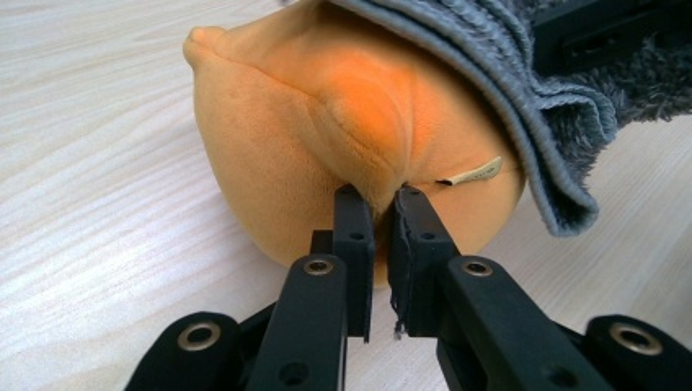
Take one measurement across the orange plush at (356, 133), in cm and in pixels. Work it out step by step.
Real span ≈ 9.2 cm
Edge pixels: (218, 179), (478, 93)
Span in pixels = √((478 - 218)² + (179 - 93)²) = 274 px
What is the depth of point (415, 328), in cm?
8.1
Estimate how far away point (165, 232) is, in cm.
17.5
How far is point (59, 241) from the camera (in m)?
0.16
